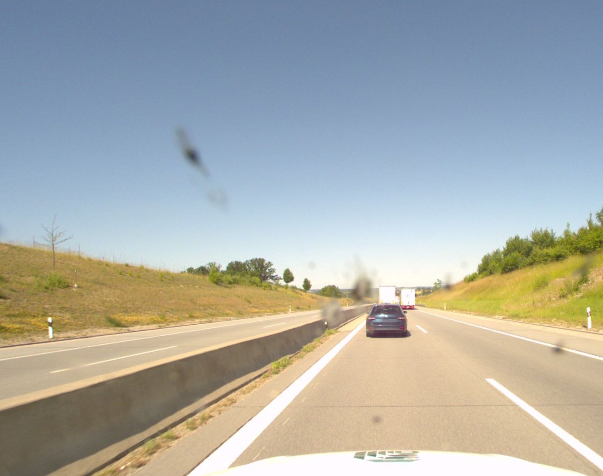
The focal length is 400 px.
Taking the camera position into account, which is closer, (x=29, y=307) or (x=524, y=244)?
(x=29, y=307)

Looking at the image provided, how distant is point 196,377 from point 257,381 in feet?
5.67

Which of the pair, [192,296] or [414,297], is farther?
[414,297]

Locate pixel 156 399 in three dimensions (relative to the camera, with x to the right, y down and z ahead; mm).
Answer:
(-1765, 2012, 5148)

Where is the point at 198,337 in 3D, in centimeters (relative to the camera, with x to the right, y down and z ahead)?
(-508, 507, 2108)

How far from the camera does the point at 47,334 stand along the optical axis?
2359 cm

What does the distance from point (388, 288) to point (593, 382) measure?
178 ft

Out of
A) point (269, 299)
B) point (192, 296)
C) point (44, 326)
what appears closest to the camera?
point (44, 326)

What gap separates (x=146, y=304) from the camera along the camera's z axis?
126 feet

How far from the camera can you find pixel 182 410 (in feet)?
17.7

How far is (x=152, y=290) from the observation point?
44.7m

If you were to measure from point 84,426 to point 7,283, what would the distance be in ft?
100

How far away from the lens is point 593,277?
28.0 metres

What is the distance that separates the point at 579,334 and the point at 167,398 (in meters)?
17.6

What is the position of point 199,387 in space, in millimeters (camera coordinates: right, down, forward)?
(-1494, 2232, 6093)

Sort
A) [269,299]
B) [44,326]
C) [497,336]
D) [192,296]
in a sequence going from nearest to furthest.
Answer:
1. [497,336]
2. [44,326]
3. [192,296]
4. [269,299]

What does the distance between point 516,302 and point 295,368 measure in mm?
35406

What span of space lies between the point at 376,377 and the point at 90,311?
92.0 ft

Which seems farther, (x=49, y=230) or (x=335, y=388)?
(x=49, y=230)

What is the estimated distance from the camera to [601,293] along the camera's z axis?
21.9m

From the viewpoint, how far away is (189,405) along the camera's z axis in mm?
5620

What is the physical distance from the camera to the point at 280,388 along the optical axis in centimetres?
690

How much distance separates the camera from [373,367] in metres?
8.62
